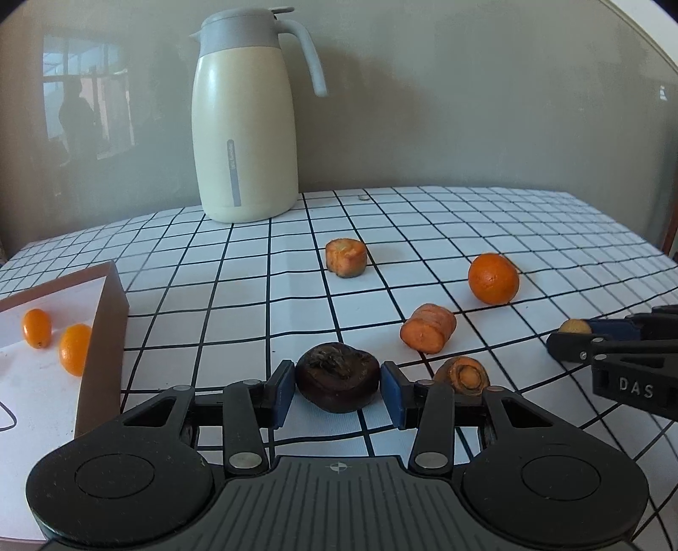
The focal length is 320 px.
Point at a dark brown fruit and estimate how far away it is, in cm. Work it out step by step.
Pixel: (335, 375)
Endpoints: (296, 363), (375, 392)
Apparent span = sqrt((375 - 296)^2 + (392 - 363)^2) = 84 px
Physical span: about 3.9 cm
Depth = focal length * physical span / apparent span = 320 * 3.9 / 84 = 14.9 cm
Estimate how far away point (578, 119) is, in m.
0.47
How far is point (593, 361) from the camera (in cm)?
11.9
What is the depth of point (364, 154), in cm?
47.7
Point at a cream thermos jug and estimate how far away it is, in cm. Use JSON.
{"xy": [243, 113], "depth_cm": 30.1}
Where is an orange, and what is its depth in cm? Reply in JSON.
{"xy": [493, 276], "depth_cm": 21.6}
